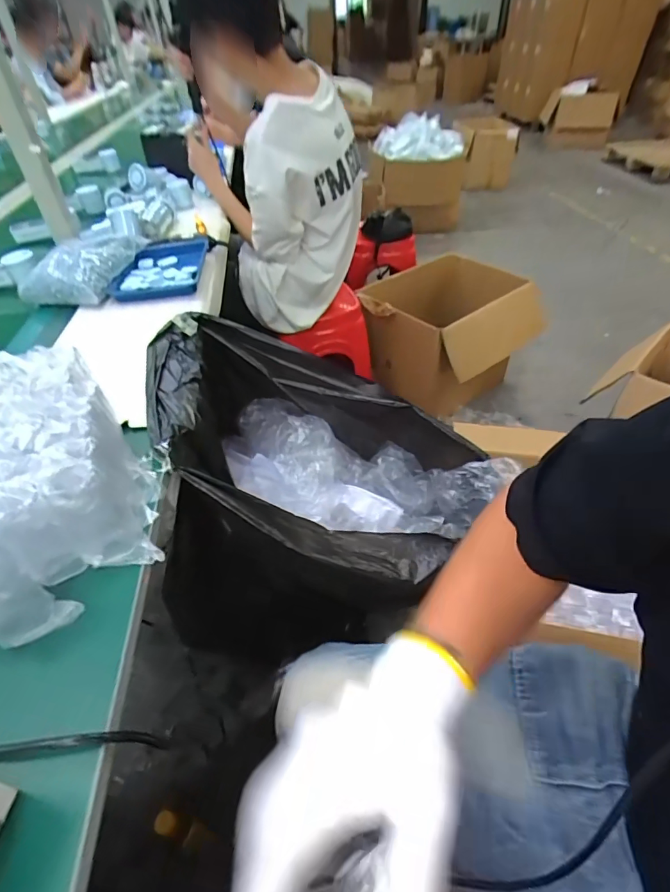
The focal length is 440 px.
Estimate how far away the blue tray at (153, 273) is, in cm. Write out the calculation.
Edge pixels: (110, 295), (207, 237)
Actual size ~ 22.2 cm
Apparent size = sqrt((207 - 110)**2 + (295 - 237)**2) = 113 px
Distance from the camera = focal length * actual size / apparent size = 440 * 22.2 / 113 = 86.4 cm
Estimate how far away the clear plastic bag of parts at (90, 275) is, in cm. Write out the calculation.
Edge pixels: (19, 297), (147, 241)
Actual size ~ 26.1 cm
Apparent size = sqrt((147 - 19)**2 + (297 - 241)**2) = 140 px
Distance from the camera = focal length * actual size / apparent size = 440 * 26.1 / 140 = 82.0 cm
